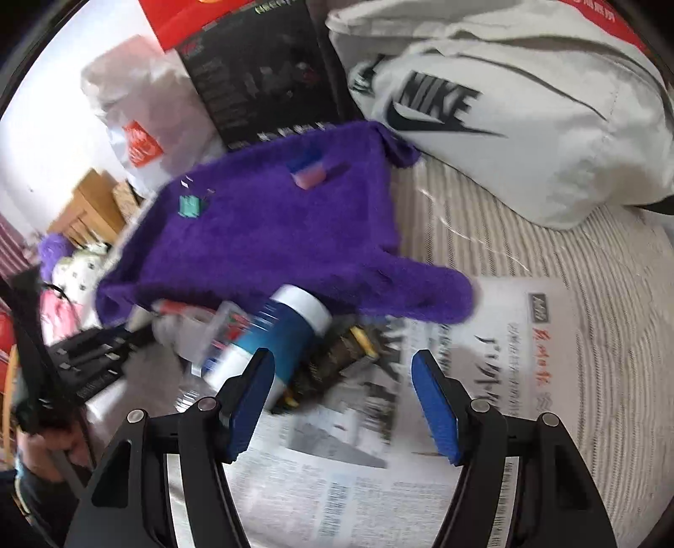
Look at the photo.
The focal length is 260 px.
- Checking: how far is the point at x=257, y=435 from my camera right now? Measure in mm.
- Close to 137 millimetres.
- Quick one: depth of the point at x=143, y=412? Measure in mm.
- Looks like 61 millimetres.
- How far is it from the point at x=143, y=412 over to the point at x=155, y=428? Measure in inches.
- Just about 0.3 inches.
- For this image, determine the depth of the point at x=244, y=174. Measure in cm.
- Its depth is about 29.6 centimetres.
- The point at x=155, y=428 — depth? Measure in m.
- It's 0.060 metres away.
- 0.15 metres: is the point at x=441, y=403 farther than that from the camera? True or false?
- False.
